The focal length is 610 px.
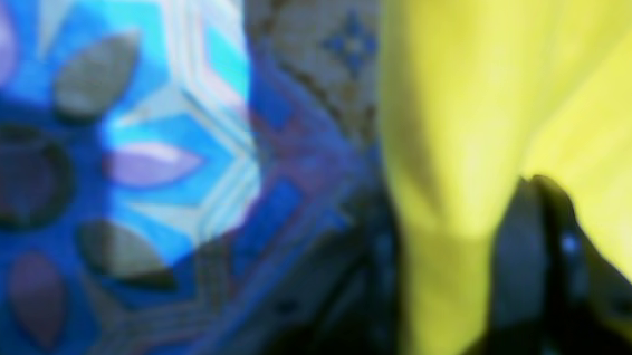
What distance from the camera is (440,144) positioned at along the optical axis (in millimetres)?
89

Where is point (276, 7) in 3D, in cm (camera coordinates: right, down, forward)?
(-0.6, -3.2, 12.8)

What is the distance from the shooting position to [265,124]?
130 millimetres

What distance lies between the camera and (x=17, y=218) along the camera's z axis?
121 mm

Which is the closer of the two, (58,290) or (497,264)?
(497,264)

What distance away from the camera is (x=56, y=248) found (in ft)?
0.40

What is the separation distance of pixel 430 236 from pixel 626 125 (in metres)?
0.08

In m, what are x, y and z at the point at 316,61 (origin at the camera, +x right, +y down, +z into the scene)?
(0.001, -0.023, 0.131)

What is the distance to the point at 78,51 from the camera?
12.1cm

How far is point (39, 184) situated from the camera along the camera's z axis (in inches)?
4.78

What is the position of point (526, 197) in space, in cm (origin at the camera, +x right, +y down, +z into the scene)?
(3.5, 0.3, 9.8)

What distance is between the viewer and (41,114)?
120 millimetres

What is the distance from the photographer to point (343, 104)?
13.4cm

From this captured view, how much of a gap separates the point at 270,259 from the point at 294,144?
0.03m

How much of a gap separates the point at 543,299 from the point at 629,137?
0.07m

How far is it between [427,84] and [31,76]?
69mm

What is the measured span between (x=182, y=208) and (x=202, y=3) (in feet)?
0.12

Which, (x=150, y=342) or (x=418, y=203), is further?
(x=150, y=342)

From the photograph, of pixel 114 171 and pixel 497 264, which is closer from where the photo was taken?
pixel 497 264

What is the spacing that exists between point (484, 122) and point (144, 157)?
0.217ft

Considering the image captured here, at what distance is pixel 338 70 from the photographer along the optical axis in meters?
0.13
